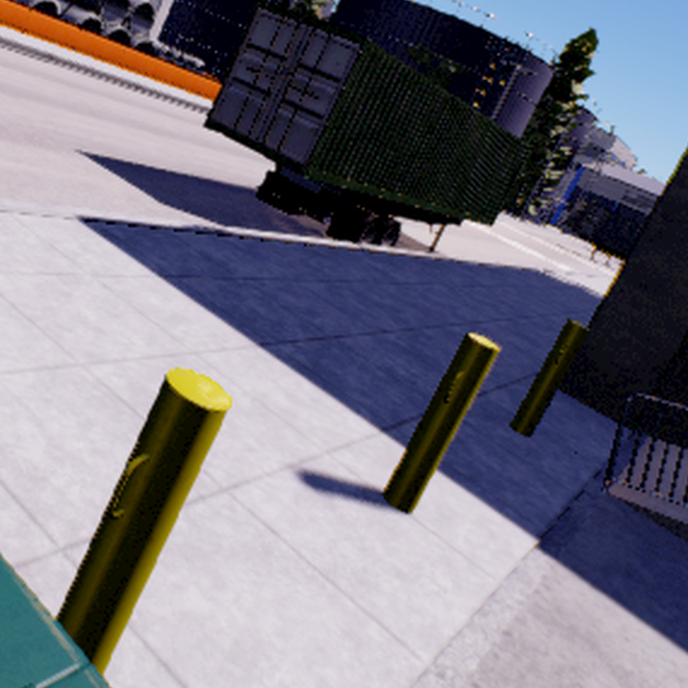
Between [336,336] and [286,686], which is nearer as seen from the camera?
[286,686]

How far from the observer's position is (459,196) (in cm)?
1911

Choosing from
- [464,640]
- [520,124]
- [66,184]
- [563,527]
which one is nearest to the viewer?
[464,640]

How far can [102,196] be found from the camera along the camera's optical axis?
10222 mm

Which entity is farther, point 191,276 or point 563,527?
point 191,276

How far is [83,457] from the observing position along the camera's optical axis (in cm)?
394

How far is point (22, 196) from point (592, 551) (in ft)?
21.4

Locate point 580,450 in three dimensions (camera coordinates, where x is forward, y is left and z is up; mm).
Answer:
(8828, -2239, -937)

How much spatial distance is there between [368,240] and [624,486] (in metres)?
8.70

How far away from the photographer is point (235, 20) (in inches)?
2624

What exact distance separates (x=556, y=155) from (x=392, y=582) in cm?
7552

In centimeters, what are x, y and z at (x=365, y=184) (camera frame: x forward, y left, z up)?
(1454, -35, 303)

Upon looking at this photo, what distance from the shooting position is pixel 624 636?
5.49m

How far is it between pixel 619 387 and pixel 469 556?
619 centimetres

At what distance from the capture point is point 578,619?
17.6ft

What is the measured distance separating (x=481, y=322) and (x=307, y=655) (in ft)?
32.9

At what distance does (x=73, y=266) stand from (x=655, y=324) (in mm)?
7338

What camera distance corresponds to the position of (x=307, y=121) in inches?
487

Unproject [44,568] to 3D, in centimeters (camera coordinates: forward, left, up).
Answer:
(313, 121, -88)

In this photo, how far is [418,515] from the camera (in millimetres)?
5422

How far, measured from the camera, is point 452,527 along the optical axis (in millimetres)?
5523

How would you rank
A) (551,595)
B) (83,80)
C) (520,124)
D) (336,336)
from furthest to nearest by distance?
1. (520,124)
2. (83,80)
3. (336,336)
4. (551,595)

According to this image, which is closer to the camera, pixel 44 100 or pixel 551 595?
pixel 551 595
